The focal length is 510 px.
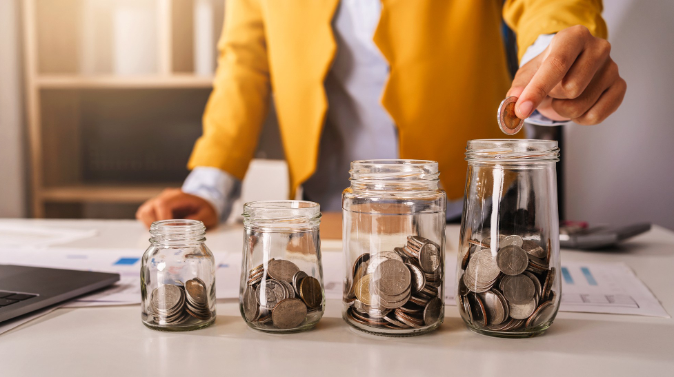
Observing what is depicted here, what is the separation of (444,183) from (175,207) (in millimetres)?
644

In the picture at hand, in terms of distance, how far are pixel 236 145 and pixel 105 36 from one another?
4.62 ft

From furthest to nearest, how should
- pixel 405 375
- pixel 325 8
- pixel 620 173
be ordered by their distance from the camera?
pixel 620 173
pixel 325 8
pixel 405 375

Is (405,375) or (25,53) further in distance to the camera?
(25,53)

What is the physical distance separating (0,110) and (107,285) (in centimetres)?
212

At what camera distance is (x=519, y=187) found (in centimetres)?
46

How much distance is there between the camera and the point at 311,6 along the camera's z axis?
129 cm

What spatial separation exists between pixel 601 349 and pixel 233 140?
102cm

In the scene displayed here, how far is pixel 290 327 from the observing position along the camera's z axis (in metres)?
0.49

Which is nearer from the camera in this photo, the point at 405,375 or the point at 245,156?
the point at 405,375

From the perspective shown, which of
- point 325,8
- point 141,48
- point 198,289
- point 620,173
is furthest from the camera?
point 141,48

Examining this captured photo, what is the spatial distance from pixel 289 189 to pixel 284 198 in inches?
21.7

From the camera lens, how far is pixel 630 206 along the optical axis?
1526mm

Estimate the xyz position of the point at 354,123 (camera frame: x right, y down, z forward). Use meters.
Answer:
(0.05, -0.18, 1.39)

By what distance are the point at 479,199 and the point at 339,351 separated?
0.19 metres

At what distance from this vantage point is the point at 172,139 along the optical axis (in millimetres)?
2339

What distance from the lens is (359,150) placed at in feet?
4.61

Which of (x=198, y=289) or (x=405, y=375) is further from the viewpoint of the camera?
(x=198, y=289)

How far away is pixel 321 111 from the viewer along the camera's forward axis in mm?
1291

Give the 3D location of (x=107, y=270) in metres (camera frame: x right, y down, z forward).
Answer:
(-0.34, 0.12, 0.74)

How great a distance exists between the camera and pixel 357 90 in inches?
52.9

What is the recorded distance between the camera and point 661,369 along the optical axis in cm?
42

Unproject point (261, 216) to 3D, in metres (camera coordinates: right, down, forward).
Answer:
(-0.07, 0.03, 0.49)
